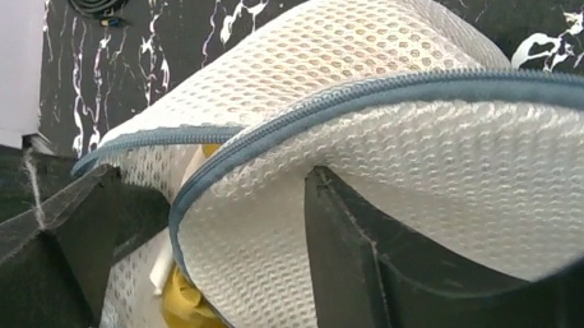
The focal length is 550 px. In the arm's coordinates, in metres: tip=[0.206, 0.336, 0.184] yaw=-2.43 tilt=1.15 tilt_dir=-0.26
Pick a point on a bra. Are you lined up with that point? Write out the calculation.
Bra: at (188, 318)
Going straight down, the gripper lands at: (505, 144)
Gap right in the picture ≈ -0.023 m
Gap up in the picture ≈ -0.046 m
Picture right, in the arm's axes = (cos(yaw), sin(yaw)) = (cos(-2.43), sin(-2.43)) = (-0.757, -0.653)
Picture up, in the arm's axes = (-sin(yaw), cos(yaw)) = (0.653, -0.757)
Move = gap right × picture right + gap up × picture up = -0.023 × (-0.757, -0.653) + (-0.046) × (0.653, -0.757) = (-0.013, 0.050) m
Target = tip + move = (0.206, 0.336) + (-0.013, 0.050) = (0.193, 0.386) m
Length of the move = √((-0.013)² + 0.050²) = 0.052 m
Lined up (within 0.02 m)? 0.052 ≥ 0.02, so no
